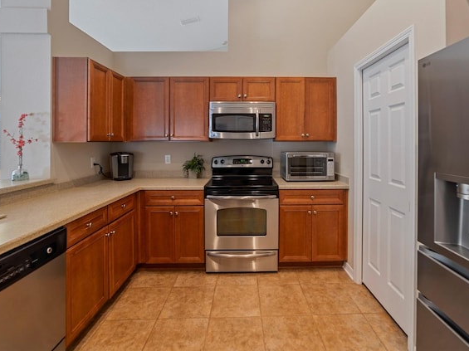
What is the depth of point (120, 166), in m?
3.15
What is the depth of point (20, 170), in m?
2.17
